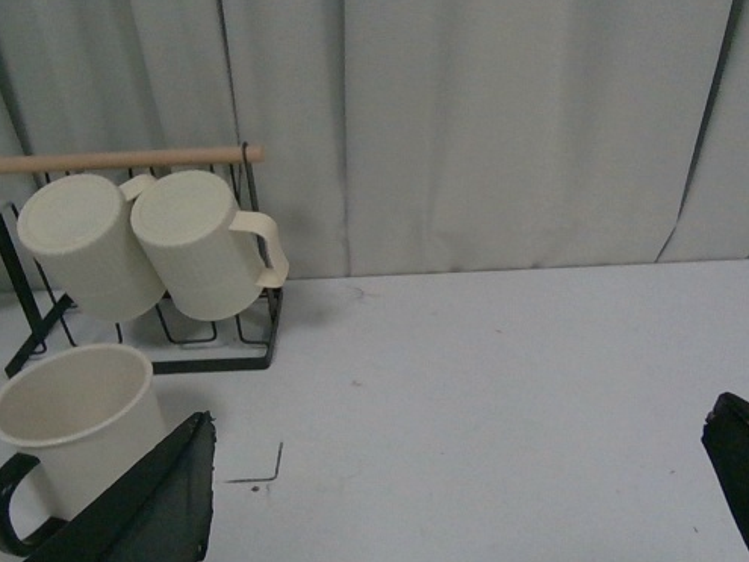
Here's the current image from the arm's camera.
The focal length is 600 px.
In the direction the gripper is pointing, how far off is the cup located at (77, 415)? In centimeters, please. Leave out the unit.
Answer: 23.8
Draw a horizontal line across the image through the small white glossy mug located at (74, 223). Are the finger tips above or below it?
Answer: below
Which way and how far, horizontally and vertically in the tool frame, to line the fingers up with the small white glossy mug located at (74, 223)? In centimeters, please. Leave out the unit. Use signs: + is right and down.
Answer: -22.9, 10.7
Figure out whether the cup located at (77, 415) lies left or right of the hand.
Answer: left
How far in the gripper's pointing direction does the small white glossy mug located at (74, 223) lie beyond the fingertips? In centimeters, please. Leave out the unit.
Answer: 30.9
